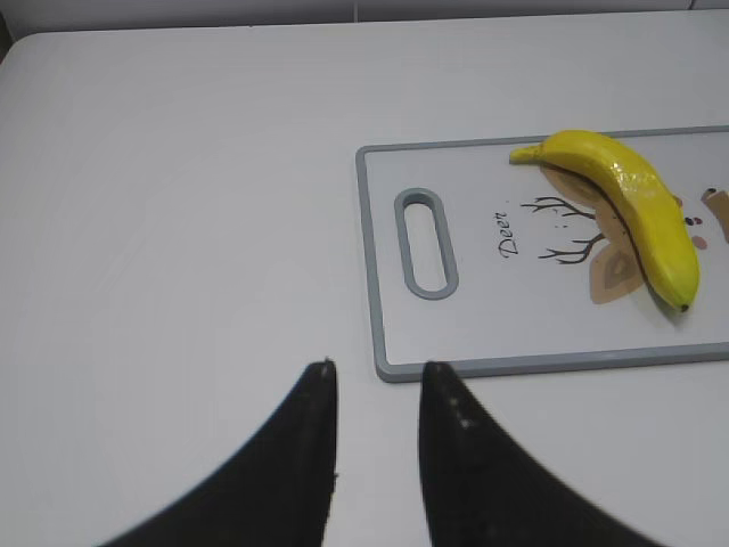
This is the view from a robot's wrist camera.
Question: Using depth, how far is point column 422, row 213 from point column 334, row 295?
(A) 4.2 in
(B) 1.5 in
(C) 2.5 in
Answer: A

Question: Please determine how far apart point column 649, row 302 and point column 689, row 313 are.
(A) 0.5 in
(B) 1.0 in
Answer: B

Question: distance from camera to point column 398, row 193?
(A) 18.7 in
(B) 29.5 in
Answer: A

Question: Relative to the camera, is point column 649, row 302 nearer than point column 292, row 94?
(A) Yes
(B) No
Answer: A

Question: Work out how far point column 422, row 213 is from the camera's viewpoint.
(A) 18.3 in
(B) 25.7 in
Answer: A

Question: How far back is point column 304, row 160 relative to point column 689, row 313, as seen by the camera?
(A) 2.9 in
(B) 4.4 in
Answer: B

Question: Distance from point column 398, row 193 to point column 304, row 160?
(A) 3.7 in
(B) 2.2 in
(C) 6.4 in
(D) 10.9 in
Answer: A

